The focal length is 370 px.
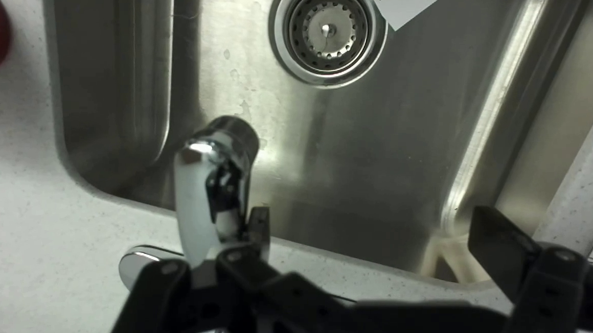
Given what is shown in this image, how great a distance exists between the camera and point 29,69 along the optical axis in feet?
0.939

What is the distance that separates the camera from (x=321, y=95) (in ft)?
1.352

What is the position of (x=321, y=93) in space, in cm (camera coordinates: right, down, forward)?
(2.7, -8.0, 41.1)

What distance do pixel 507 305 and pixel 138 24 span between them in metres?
0.422

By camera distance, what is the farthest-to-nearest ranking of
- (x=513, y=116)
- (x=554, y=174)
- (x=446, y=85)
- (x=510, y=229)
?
(x=446, y=85)
(x=513, y=116)
(x=554, y=174)
(x=510, y=229)

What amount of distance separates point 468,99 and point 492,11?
0.082m

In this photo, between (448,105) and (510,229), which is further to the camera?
(448,105)

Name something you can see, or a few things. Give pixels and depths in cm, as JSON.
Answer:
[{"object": "round strainer", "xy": [328, 33], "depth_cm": 39.9}]

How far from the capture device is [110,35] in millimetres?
360

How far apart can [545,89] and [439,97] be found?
9.2cm

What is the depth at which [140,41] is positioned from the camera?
0.392m

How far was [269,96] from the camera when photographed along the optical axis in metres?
0.420

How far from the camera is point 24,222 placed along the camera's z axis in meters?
0.347

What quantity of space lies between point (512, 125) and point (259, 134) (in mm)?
258

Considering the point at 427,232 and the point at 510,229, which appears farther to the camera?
the point at 427,232

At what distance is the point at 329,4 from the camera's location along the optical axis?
389 mm

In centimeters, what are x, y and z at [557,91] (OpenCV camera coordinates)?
(21.0, -6.0, 30.5)

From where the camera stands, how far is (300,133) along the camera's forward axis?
1.406ft
